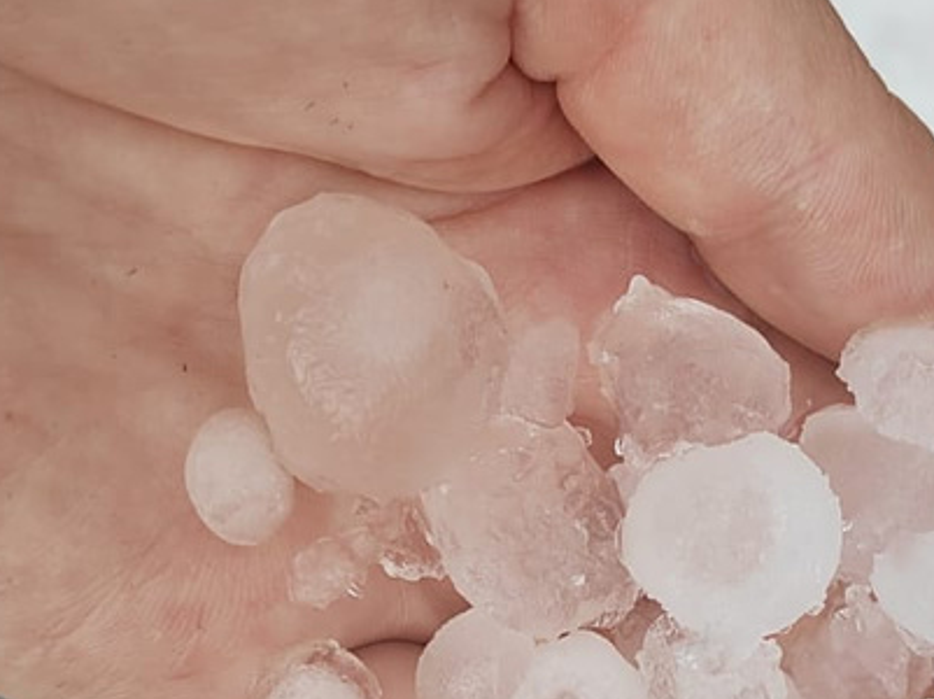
Estimate the real-world distance between the melting ice ball located at (369, 346) and point (201, 36).
1: 2.9 centimetres 2: 1.6 centimetres 3: 5.0 centimetres
1: 2.9 centimetres
Tell me the distance from the viewpoint to the melting ice ball located at (369, 346).
1: 10.1 centimetres 2: 18.0 centimetres 3: 3.2 centimetres 4: 5.7 centimetres
2: 18.0 centimetres
Point (85, 224) closer than 10 centimetres to the lens?
1: No 2: Yes
1: No
Compute the depth of point (68, 157) in camera coordinates.
1: 19.0 centimetres 2: 9.4 centimetres
1: 19.0 centimetres
Does point (201, 36) lie beyond 38 centimetres of the camera?
1: Yes 2: No
2: No
Quick one: depth of point (94, 229)?
1: 19.1 centimetres 2: 38.5 centimetres 3: 9.5 centimetres 4: 4.7 centimetres
1: 19.1 centimetres
